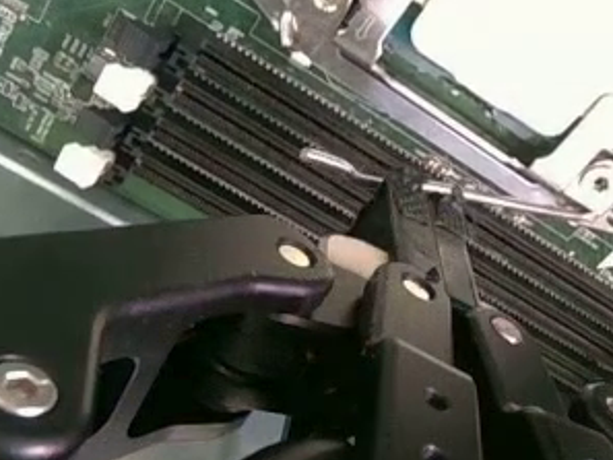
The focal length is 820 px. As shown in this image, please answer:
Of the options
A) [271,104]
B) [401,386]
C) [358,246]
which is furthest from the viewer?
[271,104]

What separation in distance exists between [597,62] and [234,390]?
0.099m

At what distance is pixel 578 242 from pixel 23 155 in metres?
0.128

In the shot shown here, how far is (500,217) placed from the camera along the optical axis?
18.7cm

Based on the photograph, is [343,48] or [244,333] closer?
[244,333]

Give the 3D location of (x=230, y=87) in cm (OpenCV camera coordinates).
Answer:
(-1.6, -2.9, 17.3)

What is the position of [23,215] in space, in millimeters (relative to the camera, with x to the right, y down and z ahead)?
(-60, -3, 178)

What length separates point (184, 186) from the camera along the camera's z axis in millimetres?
187

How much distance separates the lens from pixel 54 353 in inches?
2.97

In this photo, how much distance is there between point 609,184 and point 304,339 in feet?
0.307

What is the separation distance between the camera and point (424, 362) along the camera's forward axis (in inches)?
3.82

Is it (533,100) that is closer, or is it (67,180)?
(533,100)

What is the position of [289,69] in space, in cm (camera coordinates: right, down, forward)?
(-0.3, -3.3, 17.3)

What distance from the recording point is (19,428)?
6.7cm

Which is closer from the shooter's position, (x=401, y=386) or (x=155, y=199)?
(x=401, y=386)

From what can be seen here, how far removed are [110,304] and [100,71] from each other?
10.0 cm

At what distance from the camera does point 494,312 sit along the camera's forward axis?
0.417ft

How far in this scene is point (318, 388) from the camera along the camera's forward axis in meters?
0.110

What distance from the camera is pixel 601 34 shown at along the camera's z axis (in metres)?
0.155

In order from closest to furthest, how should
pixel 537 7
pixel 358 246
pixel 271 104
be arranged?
1. pixel 358 246
2. pixel 537 7
3. pixel 271 104

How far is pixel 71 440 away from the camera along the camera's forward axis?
0.069 metres

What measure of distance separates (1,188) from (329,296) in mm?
94

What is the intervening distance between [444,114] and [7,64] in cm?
9.3
